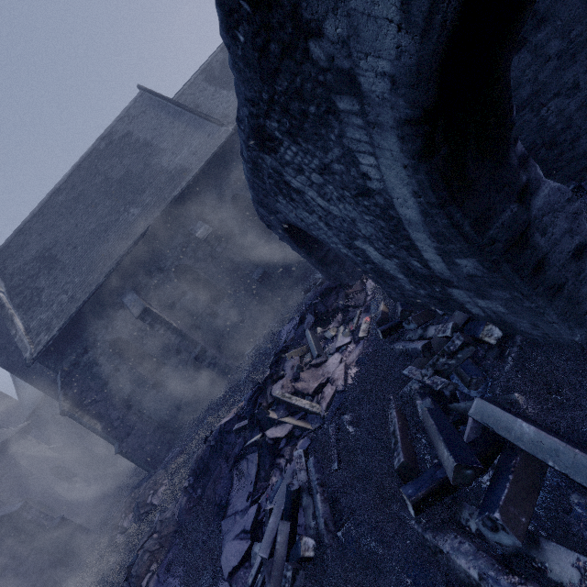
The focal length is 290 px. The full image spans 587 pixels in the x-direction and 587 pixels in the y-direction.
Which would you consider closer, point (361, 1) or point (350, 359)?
point (361, 1)

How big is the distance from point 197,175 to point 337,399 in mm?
12188

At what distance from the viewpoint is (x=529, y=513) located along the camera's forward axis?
2.15 metres

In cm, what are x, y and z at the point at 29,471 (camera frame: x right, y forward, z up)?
(-1565, 1742, -1059)

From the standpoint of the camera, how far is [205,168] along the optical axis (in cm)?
1370

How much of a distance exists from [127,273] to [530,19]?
14.4 m

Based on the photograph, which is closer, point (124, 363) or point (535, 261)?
point (535, 261)

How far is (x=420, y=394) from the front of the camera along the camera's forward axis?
3941mm

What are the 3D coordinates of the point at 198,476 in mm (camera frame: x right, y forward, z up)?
(-2552, 7891, -4919)

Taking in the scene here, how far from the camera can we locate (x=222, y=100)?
49.5 feet

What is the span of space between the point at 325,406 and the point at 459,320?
300cm

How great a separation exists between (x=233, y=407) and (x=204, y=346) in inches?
150

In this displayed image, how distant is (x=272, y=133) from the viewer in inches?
127

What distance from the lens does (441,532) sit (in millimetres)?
2693

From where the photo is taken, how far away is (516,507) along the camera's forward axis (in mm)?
2146

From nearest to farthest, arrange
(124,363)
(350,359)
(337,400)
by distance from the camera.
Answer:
(337,400)
(350,359)
(124,363)

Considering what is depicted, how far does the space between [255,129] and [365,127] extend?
1660 millimetres

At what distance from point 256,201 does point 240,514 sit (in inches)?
257

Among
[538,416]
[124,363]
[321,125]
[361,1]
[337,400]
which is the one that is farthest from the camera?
[124,363]

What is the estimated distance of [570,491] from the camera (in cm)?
224

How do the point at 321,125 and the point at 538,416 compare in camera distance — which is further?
the point at 538,416

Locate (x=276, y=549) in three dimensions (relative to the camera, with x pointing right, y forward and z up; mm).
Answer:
(-224, 3877, -3386)

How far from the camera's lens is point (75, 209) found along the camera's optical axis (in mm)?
14906
